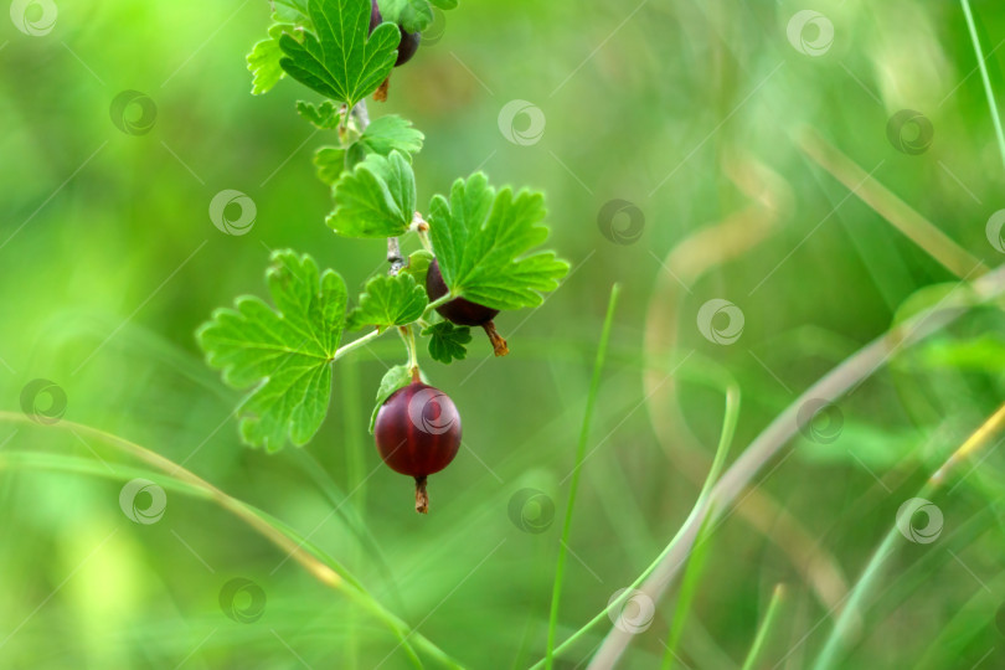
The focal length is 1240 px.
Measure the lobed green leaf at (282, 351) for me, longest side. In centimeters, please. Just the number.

2.9

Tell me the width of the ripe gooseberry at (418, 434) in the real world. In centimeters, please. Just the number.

1.3

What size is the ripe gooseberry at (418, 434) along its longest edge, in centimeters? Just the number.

2.0

